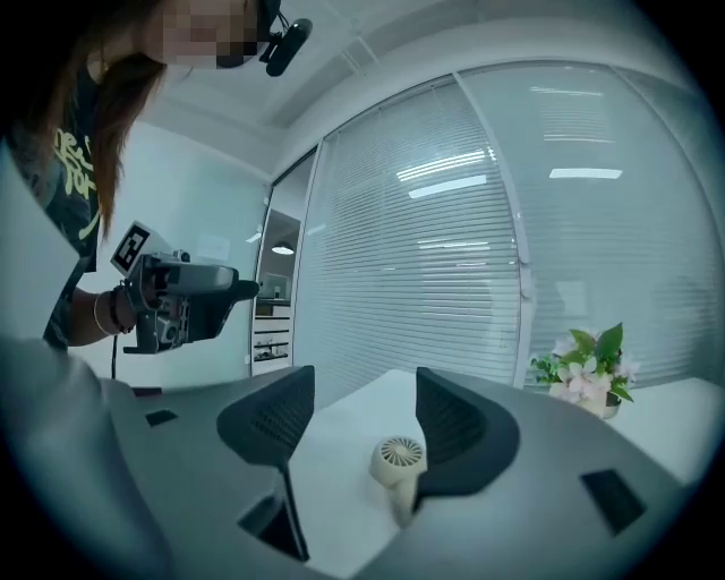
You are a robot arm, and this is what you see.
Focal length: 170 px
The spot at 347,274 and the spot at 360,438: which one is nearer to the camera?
spot at 360,438
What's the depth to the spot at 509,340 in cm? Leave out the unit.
38.9
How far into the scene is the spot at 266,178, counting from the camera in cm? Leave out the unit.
162.9
